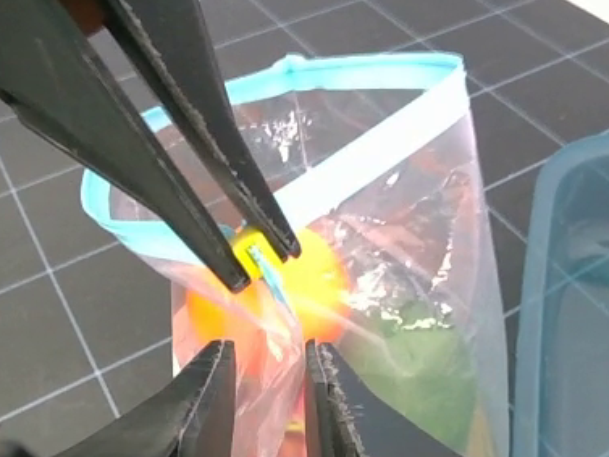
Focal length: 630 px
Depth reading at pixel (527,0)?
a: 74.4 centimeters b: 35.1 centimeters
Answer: a
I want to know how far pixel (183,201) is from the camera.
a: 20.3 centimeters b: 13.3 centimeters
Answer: b
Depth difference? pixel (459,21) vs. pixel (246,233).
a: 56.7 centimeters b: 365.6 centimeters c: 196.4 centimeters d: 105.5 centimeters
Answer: a
